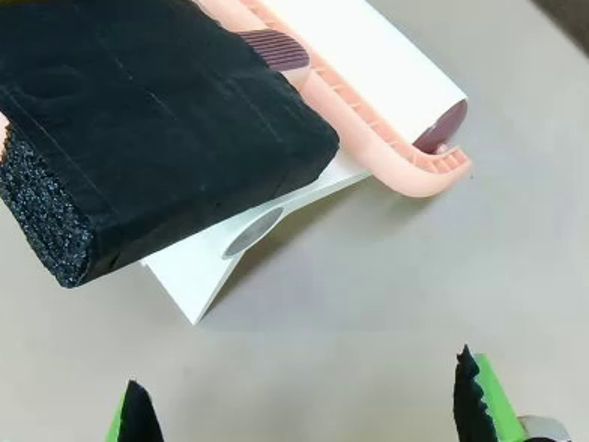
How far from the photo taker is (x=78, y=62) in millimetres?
114

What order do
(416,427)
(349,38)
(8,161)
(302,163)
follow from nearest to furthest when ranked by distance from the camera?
(8,161), (302,163), (349,38), (416,427)

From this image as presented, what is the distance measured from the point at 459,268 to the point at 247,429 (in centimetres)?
11.9

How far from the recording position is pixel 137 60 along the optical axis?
0.125 metres

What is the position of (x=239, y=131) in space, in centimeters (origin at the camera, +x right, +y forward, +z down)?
(-1.3, 13.0, -2.2)

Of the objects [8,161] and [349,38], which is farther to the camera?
[349,38]

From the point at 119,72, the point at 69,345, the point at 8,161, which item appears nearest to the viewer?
the point at 8,161

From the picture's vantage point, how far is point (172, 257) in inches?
8.73

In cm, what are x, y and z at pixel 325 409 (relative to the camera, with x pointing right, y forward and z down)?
(1.4, 22.9, 8.3)

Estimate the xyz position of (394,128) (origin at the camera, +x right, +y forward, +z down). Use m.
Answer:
(0.033, 0.177, -0.031)

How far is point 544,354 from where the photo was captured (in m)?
0.221

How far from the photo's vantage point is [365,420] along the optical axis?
22.6cm

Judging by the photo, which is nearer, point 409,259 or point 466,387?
point 466,387

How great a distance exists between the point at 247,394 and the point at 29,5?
18.2 centimetres

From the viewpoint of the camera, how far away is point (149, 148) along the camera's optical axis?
0.109m

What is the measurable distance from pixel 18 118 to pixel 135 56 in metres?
0.040

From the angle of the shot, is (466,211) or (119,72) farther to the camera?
(466,211)

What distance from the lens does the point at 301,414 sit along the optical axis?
230mm

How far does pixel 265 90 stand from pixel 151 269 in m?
0.130

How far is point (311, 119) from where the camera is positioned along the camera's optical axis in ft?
0.493

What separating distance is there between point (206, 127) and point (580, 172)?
189 millimetres

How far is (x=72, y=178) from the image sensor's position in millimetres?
93

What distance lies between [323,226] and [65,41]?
0.489 ft
